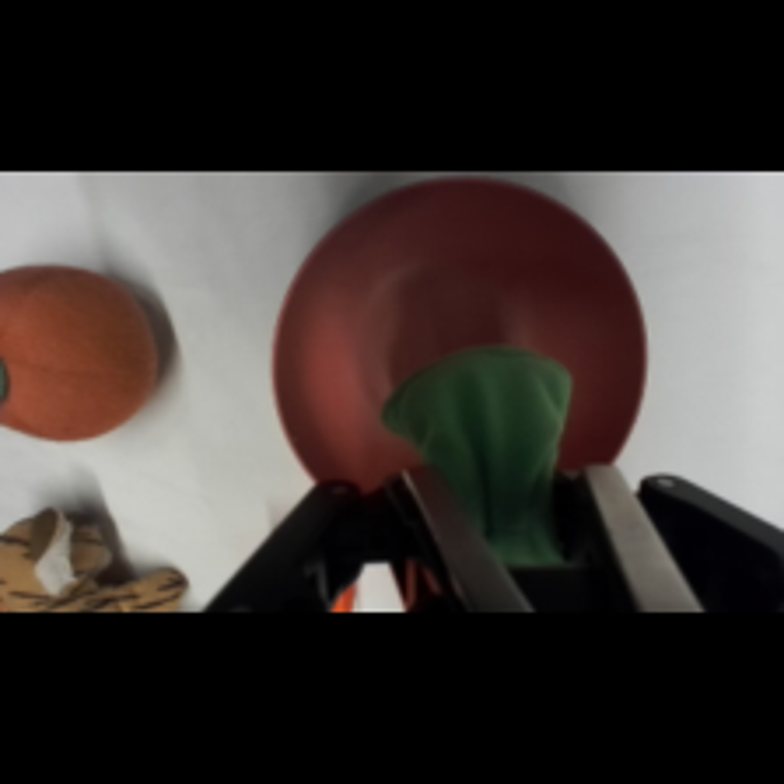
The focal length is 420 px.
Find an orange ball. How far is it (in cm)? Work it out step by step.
Pixel: (78, 351)
Edges: (78, 271), (78, 439)
Size in the image = 439 - 271 = 168 px
True size ≈ 8.6 cm
Distance = focal length × true size / size in the image = 420 × 8.6 / 168 = 21.5 cm
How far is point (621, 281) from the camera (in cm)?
19.5
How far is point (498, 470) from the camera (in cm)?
12.9
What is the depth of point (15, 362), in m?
0.196
